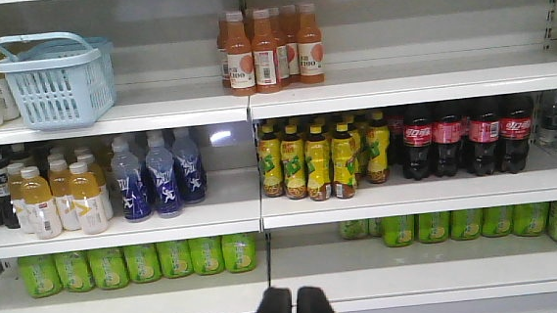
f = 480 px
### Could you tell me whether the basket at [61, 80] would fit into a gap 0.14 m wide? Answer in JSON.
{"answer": false}

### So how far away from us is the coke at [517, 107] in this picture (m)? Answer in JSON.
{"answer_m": 1.303}

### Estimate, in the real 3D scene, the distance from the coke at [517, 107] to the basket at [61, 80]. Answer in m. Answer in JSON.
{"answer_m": 1.125}

